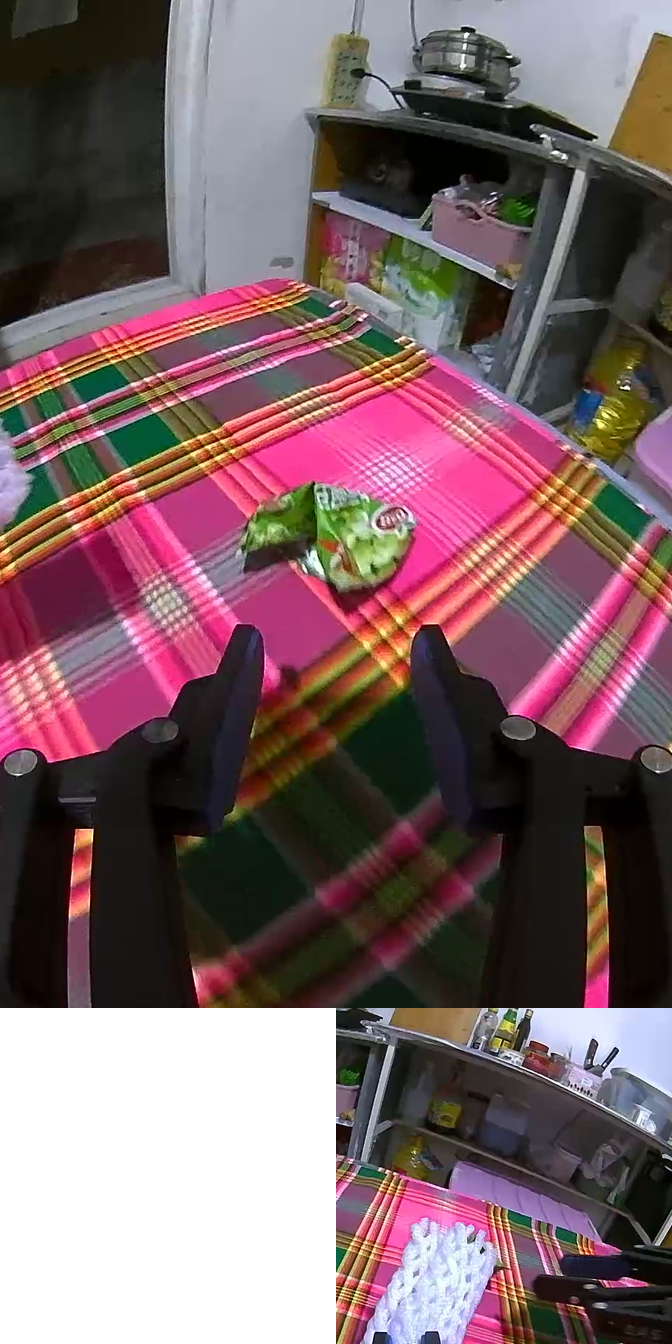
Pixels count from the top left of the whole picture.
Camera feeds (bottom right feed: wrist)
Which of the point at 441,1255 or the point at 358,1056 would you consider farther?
the point at 358,1056

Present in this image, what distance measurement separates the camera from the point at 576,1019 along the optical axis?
50.29 inches

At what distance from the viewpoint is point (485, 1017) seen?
1.23 meters

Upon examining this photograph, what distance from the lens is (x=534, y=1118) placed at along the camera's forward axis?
4.464 feet

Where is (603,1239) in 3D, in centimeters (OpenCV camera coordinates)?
(47.5, 26.8, 150.2)

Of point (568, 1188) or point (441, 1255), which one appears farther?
point (568, 1188)

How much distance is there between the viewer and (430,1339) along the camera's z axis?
97 millimetres

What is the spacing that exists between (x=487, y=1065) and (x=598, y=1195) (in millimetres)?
669

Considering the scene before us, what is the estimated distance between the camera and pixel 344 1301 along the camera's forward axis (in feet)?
0.67

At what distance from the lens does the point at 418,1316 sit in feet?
0.38

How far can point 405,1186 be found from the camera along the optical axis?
1.369ft

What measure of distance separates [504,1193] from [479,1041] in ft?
2.02

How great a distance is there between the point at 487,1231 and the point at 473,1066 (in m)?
0.94

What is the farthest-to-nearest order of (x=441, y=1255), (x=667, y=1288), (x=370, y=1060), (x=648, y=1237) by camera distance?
(x=648, y=1237) → (x=370, y=1060) → (x=667, y=1288) → (x=441, y=1255)

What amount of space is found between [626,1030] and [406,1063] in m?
0.93

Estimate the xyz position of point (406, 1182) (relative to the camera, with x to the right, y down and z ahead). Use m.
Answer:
(-0.127, 0.008, 0.430)

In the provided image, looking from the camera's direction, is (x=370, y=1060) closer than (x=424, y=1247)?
No

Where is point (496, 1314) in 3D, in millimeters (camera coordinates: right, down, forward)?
(-4, 115, 266)

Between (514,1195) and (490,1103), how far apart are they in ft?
1.14

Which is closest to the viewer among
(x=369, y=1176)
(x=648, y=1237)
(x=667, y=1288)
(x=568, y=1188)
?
(x=667, y=1288)

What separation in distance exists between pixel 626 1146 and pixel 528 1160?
382 mm

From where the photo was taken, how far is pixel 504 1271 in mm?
333

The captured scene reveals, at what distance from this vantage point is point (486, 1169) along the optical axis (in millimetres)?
1270
